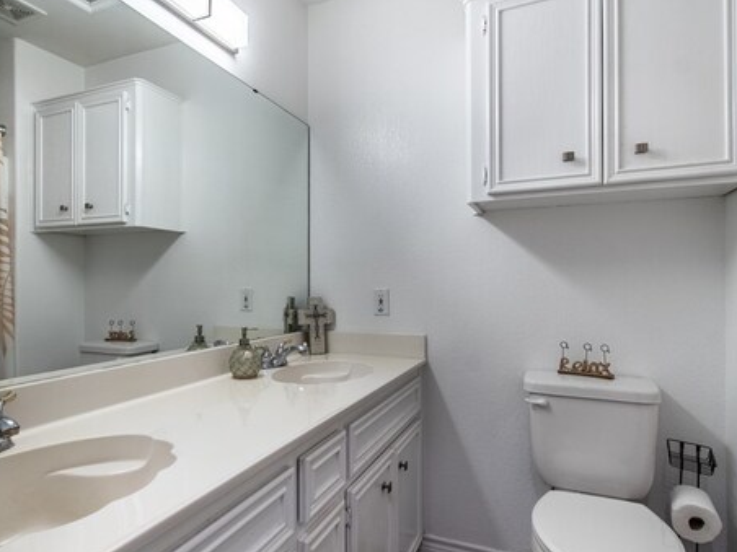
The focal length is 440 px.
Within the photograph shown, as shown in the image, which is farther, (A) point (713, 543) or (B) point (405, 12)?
(B) point (405, 12)

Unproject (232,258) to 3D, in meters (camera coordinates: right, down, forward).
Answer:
(-0.53, -0.07, 1.65)

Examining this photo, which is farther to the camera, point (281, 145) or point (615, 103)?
point (281, 145)

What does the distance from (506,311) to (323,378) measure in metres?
0.79

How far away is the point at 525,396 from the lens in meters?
1.70

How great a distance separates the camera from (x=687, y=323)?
5.37 feet

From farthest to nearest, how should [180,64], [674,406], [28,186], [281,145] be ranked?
[281,145] → [674,406] → [180,64] → [28,186]

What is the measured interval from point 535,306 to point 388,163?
2.91ft

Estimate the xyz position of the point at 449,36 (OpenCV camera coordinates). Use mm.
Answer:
(338, -1035, 1944)

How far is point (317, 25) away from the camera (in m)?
2.19

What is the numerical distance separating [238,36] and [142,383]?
132 cm

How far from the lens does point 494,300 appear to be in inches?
73.2

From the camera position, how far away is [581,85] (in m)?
1.50

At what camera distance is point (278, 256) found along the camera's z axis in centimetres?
194

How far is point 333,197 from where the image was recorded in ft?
6.99

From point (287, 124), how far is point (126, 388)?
138cm

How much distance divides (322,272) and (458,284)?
66 cm

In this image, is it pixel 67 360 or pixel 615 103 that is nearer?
pixel 67 360

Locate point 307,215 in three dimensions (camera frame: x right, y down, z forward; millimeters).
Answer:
(-311, -296, 2151)

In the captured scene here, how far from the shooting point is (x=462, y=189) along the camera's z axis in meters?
1.91

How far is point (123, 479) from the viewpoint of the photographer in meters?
0.80

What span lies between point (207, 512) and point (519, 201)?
141cm

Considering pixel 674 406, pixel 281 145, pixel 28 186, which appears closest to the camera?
pixel 28 186
